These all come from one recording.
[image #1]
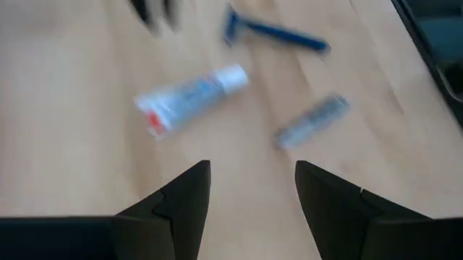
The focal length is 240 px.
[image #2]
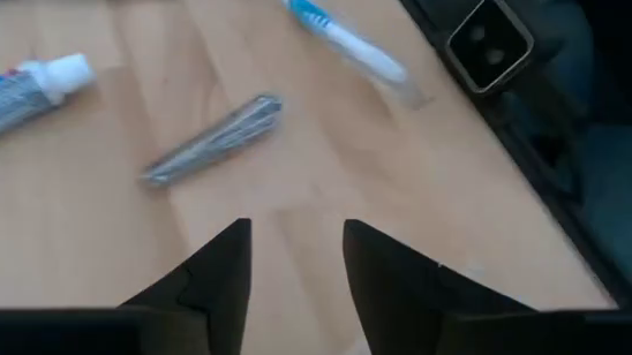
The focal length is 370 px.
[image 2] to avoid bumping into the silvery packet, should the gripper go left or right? right
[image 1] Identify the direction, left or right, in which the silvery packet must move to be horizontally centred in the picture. left
